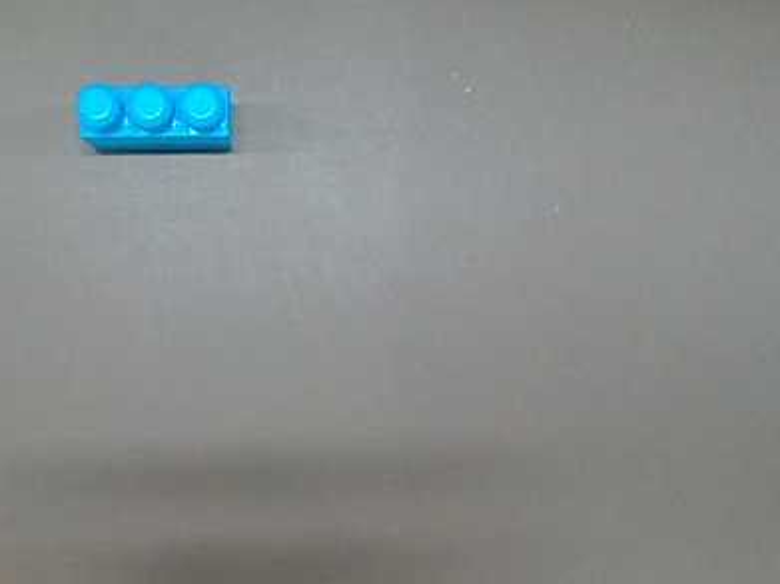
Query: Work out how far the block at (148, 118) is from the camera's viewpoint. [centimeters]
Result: 46.9
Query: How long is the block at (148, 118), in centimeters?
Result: 9.2
